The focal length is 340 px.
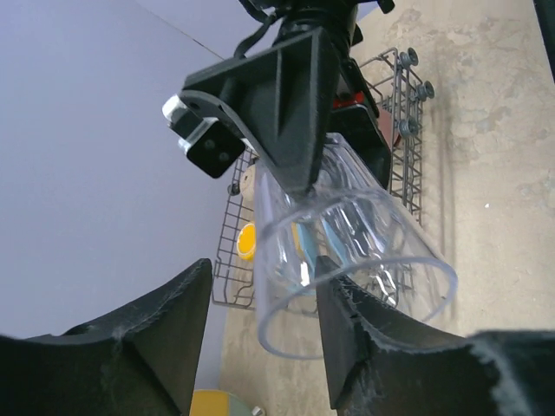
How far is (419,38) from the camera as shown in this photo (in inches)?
24.72

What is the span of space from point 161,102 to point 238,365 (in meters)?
0.652

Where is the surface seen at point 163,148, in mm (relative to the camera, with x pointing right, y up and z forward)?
(-288, 152, 819)

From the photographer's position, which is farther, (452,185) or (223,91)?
(452,185)

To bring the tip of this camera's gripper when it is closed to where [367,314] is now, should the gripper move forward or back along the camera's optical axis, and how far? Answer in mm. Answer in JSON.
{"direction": "back", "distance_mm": 63}

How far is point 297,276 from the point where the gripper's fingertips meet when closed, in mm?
23

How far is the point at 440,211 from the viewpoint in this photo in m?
0.493

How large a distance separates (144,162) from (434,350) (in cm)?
82.2

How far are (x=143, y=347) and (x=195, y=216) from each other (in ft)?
2.586

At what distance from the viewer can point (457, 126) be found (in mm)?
516

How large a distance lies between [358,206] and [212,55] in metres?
0.987

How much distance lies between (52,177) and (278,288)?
2.269 ft

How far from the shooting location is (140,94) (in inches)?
31.80

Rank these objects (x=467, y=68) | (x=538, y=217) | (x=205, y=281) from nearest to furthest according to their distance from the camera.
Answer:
(x=205, y=281) → (x=538, y=217) → (x=467, y=68)

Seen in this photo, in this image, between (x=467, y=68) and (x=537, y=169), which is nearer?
(x=537, y=169)

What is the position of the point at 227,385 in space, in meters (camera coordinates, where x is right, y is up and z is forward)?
(-0.119, -0.384, 0.738)

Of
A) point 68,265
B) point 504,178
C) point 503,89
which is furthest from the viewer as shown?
point 68,265

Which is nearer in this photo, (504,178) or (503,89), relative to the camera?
(504,178)

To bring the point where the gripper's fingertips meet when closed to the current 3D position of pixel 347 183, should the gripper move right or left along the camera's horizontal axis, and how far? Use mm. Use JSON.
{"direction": "right", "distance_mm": 37}

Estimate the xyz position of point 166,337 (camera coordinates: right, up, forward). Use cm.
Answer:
(-2.9, -3.2, 8.4)

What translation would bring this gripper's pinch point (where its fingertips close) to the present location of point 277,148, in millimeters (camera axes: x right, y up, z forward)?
(6, 53, 7)

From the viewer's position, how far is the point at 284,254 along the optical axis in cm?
13.7

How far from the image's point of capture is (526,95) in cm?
45.2

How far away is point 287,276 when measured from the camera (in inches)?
5.21

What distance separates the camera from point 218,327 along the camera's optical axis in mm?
811

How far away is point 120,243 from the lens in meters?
0.707

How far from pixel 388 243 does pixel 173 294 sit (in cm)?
7.6
